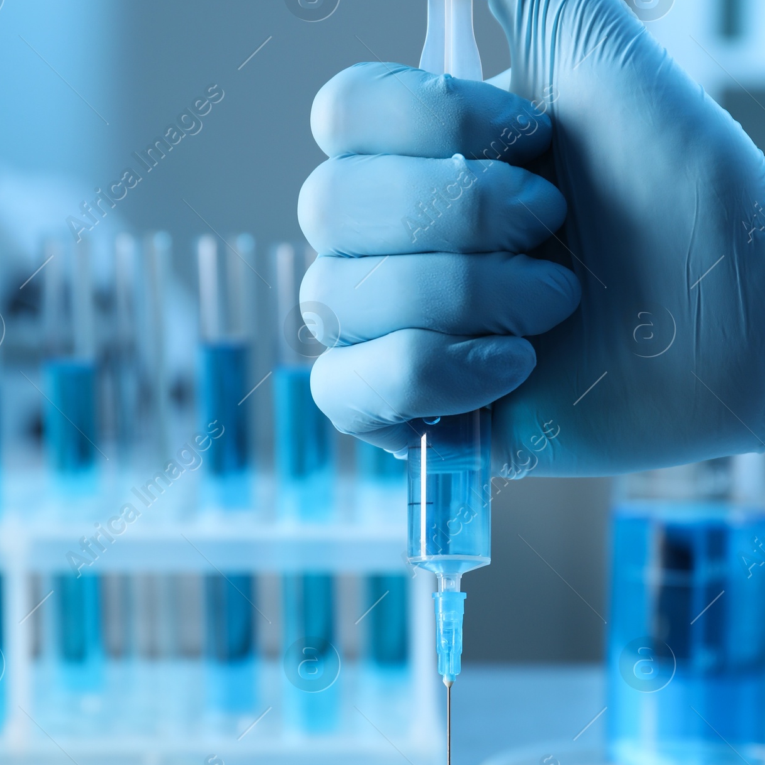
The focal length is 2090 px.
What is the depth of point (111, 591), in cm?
54.7
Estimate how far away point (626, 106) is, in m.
0.41
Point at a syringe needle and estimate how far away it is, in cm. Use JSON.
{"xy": [448, 762], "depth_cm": 38.5}
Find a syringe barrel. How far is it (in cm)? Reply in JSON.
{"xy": [450, 494], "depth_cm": 38.1}
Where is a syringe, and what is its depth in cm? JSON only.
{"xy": [450, 435], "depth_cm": 39.2}
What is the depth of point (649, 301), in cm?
43.3
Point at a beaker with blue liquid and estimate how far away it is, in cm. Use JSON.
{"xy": [693, 616], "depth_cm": 52.6}
